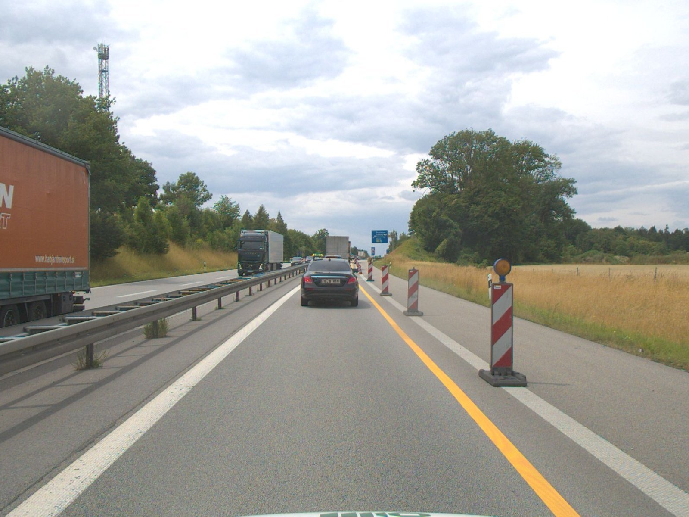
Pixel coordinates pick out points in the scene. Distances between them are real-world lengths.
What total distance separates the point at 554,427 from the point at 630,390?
2.39m

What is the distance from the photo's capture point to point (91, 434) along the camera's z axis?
6061mm

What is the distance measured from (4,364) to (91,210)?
38.3 feet

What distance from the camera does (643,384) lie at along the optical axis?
856 centimetres

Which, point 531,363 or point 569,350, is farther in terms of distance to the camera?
point 569,350

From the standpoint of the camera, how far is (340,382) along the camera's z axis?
860cm

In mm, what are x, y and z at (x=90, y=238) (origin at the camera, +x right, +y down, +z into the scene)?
(-6531, -486, 17823)

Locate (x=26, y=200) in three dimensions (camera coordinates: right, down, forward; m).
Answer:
(-6.47, -1.11, 14.08)

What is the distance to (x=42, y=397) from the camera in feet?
26.8

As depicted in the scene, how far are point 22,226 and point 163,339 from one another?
3.59 meters

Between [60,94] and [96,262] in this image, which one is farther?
[60,94]

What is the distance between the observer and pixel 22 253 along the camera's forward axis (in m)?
13.9

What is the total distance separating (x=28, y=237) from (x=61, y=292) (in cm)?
198

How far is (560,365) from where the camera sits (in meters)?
10.0

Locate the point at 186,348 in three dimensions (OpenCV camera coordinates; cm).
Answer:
(-272, 148, 1199)

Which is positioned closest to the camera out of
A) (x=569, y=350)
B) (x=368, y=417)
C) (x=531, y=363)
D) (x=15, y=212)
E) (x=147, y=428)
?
(x=147, y=428)

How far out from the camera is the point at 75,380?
30.6 ft

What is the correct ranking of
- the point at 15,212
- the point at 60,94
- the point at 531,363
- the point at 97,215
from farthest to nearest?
the point at 60,94, the point at 97,215, the point at 15,212, the point at 531,363

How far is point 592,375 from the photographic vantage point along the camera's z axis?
30.5 feet

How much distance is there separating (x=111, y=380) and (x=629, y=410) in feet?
20.7

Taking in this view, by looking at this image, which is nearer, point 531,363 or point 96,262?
point 531,363

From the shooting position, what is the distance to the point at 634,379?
8969 mm

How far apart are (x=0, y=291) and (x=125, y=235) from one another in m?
44.4
